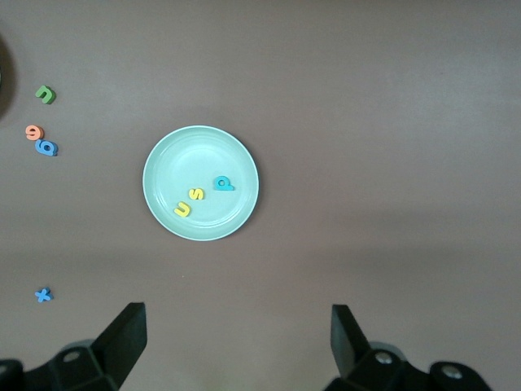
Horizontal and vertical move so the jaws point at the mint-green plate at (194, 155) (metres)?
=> left: 0.105, up: 0.087
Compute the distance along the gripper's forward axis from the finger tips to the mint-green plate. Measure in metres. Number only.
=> 0.399
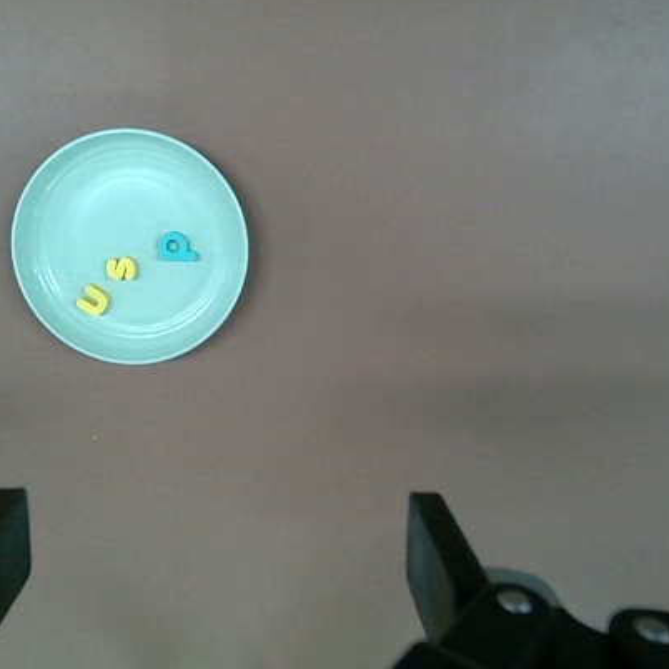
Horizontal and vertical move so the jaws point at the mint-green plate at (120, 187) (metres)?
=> left: 0.110, up: 0.087
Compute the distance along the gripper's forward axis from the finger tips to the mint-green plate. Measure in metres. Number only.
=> 0.400
